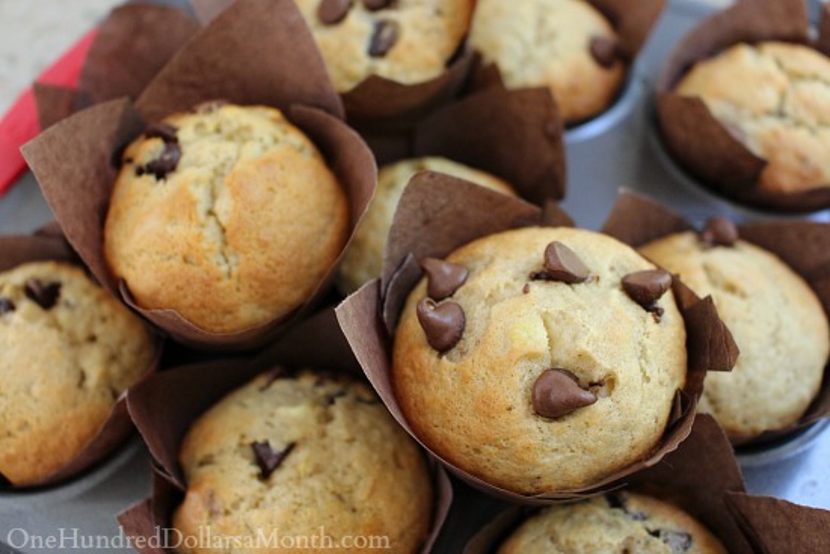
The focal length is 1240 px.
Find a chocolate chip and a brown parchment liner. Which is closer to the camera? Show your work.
Chocolate chip: pixel (559, 394), depth ≈ 26.1 cm
Brown parchment liner: pixel (454, 227), depth ≈ 31.0 cm
Comparison: 26.1 < 31.0
Answer: chocolate chip
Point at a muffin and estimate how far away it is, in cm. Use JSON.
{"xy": [539, 358], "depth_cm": 26.9}
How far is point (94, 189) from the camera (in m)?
0.31
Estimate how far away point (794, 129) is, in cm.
36.2
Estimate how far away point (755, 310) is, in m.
0.31
